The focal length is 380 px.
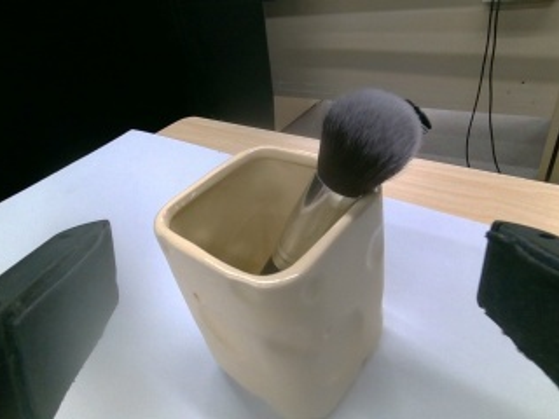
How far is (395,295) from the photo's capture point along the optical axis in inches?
9.63

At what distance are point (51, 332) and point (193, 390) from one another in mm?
172

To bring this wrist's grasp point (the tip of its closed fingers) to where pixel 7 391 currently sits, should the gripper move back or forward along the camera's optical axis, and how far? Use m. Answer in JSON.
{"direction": "back", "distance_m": 0.056}

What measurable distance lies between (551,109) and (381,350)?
1.30 meters

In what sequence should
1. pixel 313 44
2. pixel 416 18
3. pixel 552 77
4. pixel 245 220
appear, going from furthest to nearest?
pixel 313 44 > pixel 416 18 > pixel 552 77 > pixel 245 220

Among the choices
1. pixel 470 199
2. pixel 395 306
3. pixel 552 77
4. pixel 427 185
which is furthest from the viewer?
pixel 552 77

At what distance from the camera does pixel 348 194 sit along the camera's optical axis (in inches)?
5.73

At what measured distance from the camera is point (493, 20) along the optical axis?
44.03 inches

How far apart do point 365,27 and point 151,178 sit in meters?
1.17

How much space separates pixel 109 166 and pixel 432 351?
41.4cm

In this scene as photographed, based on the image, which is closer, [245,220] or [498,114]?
[245,220]

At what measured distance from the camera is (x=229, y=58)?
1118 mm

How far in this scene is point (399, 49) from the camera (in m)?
1.31

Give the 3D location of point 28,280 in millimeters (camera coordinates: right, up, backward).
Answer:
(-42, -12, -62)

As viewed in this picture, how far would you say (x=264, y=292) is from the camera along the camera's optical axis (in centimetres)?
12.6

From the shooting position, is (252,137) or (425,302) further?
(252,137)

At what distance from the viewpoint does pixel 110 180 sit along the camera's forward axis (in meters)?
0.44

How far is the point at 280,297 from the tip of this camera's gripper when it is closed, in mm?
29

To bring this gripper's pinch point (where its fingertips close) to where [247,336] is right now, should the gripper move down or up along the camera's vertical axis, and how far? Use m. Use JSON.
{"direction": "down", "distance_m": 0.044}

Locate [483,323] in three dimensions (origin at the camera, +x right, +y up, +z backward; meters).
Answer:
(0.115, -0.065, -0.220)

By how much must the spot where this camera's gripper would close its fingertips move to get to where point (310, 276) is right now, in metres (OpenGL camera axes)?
(0.007, -0.017, -0.018)

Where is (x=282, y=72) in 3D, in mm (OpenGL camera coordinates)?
(9, 583, -1613)

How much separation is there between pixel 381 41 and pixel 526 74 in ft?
1.50

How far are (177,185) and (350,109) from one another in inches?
11.86

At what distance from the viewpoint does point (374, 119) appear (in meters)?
0.13

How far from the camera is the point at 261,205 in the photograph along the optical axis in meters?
0.22

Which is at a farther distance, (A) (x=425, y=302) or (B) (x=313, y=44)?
(B) (x=313, y=44)
